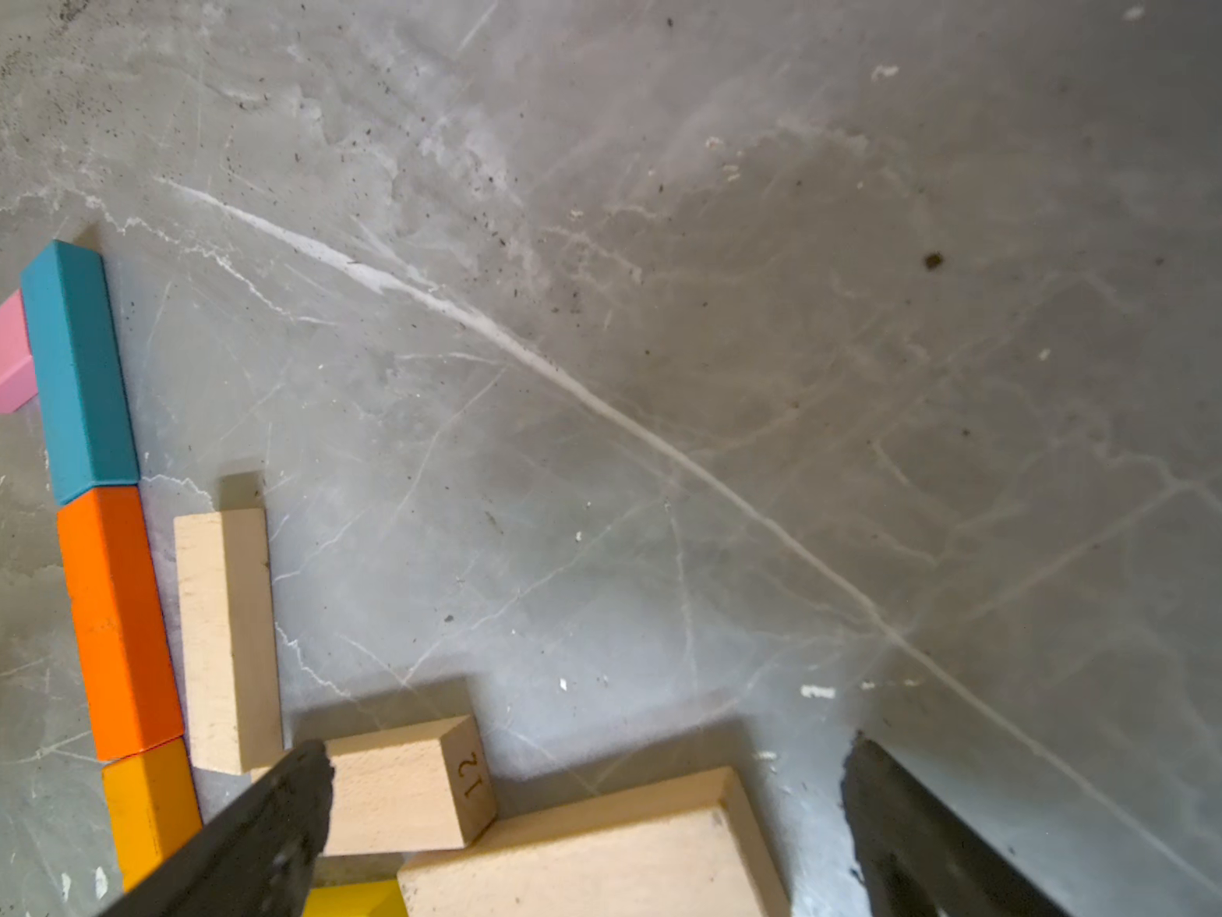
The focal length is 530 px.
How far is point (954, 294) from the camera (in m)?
0.10
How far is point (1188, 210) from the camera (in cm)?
8.7
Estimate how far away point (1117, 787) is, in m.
0.09
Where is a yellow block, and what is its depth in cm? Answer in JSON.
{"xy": [364, 901], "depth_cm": 14.8}
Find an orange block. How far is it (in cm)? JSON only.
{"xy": [104, 537], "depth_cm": 19.1}
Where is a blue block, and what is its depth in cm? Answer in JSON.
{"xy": [68, 309], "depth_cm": 20.0}
